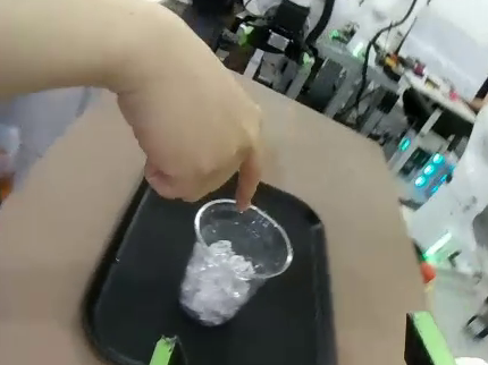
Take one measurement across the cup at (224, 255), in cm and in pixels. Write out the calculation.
Actual size ≈ 11.7 cm
Endpoints: (180, 294), (269, 216)
Size in pixels = sqrt((269 - 180)^2 + (294 - 216)^2) = 118 px
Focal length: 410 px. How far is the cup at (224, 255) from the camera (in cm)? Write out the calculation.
Depth = focal length * actual size / size in pixels = 410 * 11.7 / 118 = 40.7 cm
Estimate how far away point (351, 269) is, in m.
0.585
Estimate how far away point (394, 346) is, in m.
0.515
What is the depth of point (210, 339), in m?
0.392
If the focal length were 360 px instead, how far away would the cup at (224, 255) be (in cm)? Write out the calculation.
Depth = focal length * actual size / size in pixels = 360 * 11.7 / 118 = 35.7 cm
